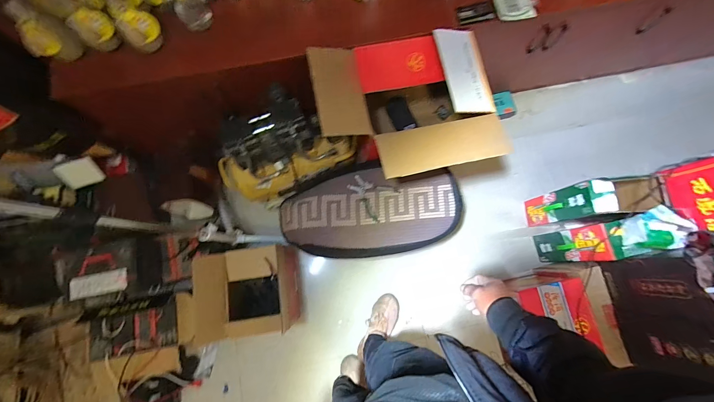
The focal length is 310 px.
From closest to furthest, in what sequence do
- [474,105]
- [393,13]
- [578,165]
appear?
1. [474,105]
2. [393,13]
3. [578,165]

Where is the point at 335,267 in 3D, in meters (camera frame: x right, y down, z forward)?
(-0.093, 0.282, 1.310)

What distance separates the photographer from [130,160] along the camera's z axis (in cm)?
122.7

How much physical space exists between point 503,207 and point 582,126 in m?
0.557

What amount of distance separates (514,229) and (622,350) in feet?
1.867

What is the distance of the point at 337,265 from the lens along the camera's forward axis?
1.310 m

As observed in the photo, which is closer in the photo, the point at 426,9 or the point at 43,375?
the point at 426,9

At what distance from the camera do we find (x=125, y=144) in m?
1.126

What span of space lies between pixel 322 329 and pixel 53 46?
1250 mm

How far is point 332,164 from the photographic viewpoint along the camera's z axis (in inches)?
49.05

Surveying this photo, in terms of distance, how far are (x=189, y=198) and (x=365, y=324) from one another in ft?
2.912

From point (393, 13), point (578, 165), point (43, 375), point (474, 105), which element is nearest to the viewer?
point (474, 105)

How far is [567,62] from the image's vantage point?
4.384 feet

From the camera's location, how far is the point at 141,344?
1087mm

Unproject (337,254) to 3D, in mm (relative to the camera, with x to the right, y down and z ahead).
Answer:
(-71, 195, 1119)

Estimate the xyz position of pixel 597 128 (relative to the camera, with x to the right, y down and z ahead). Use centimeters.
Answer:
(113.2, -34.1, 144.4)

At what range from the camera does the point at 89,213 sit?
114.4 centimetres

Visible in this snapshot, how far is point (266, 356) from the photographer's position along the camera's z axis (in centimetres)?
128.9

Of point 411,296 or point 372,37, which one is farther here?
point 411,296

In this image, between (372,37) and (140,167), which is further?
(140,167)

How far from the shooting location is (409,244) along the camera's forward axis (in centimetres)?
106.7

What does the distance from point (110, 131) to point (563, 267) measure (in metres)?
1.781

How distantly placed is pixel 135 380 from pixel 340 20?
1.422m
